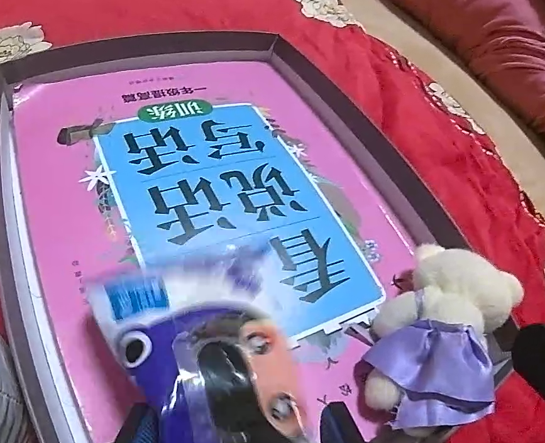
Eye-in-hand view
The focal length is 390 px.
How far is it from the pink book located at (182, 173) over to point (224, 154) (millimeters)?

about 32 mm

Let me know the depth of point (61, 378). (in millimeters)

about 130 mm

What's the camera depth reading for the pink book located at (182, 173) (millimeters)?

about 214 mm

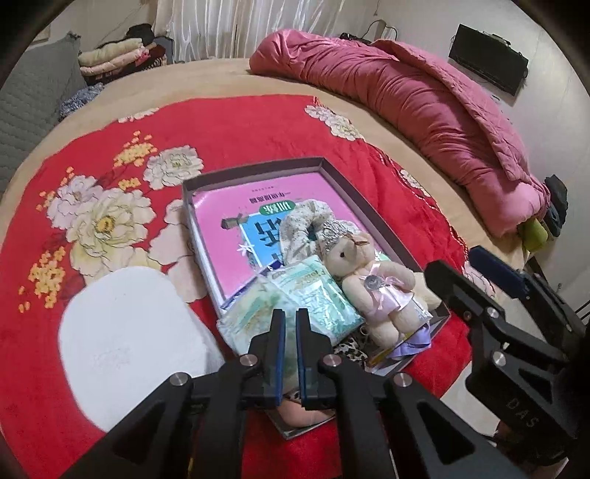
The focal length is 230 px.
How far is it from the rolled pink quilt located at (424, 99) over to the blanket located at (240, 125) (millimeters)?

about 534 mm

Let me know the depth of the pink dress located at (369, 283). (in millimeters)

about 180 mm

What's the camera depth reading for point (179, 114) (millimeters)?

about 419 mm

